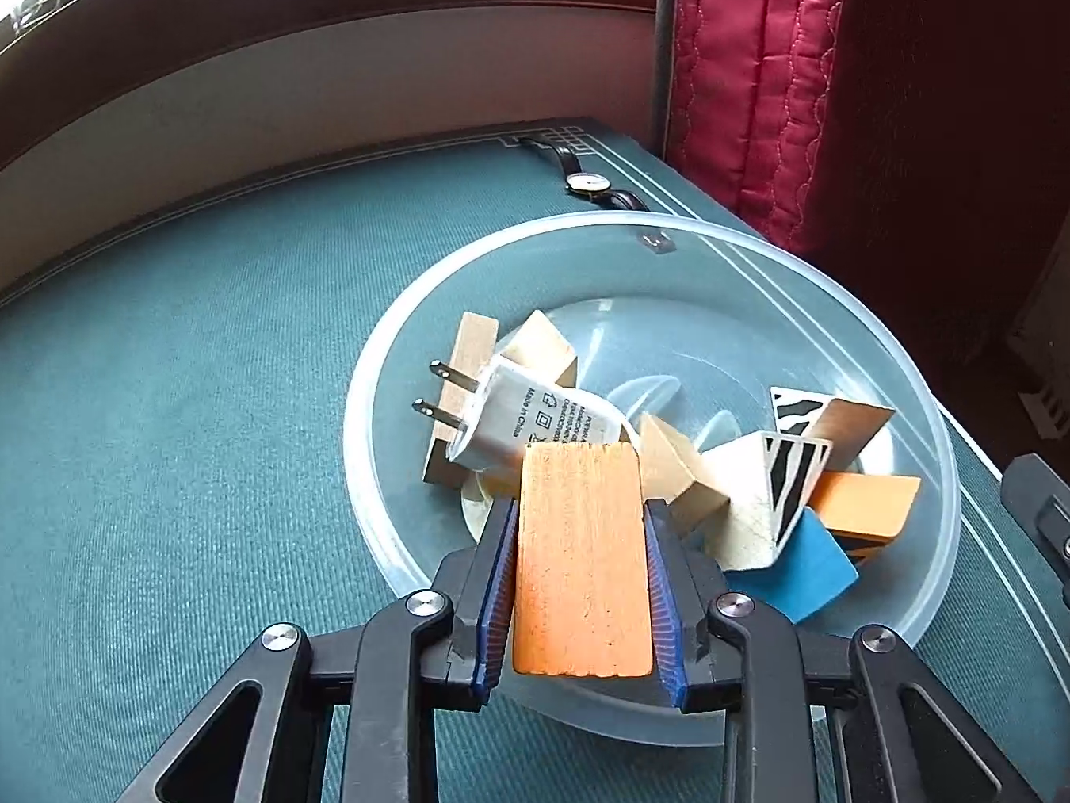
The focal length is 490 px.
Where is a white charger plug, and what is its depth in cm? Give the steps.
Position in the image: (516, 410)
Edges: (503, 476), (542, 380)
Apparent size = √((542 − 503)² + (476 − 380)²) = 104 px
Actual size ≈ 2.9 cm
Distance from the camera = focal length × actual size / apparent size = 490 × 2.9 / 104 = 13.7 cm
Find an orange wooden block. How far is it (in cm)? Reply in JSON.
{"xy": [582, 596], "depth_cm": 9.7}
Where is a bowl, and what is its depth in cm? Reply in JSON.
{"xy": [683, 324], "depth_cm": 23.1}
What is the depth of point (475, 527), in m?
0.143
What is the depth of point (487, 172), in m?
0.336
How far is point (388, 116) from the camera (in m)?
0.360
